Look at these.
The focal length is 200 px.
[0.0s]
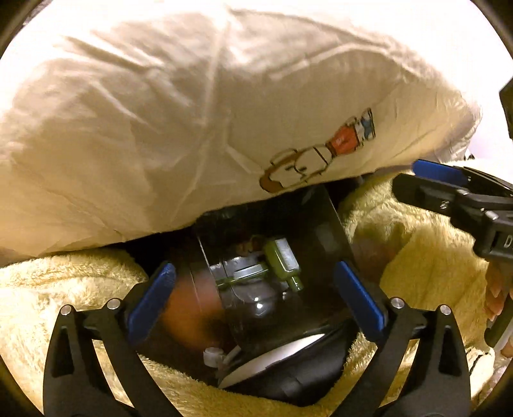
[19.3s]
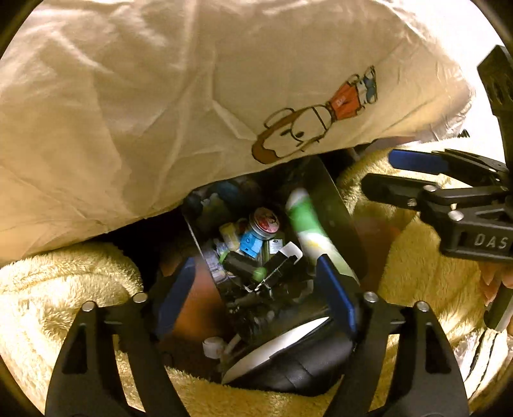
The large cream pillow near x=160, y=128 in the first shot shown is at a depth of 81 millimeters.
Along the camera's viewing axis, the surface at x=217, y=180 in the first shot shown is 143 millimeters out.
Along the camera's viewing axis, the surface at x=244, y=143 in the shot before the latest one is 115 millimeters out.
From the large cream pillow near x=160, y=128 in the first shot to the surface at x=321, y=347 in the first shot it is 300 millimeters.
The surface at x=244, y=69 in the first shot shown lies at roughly 70 millimeters from the camera.
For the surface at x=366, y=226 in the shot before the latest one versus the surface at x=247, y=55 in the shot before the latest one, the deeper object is the surface at x=366, y=226 in the shot before the latest one.
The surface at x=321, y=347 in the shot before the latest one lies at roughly 213 millimeters from the camera.
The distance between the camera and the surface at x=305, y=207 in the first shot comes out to 290 millimeters.
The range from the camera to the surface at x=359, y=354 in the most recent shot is 45 millimeters.
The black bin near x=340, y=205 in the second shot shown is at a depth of 264 millimeters.
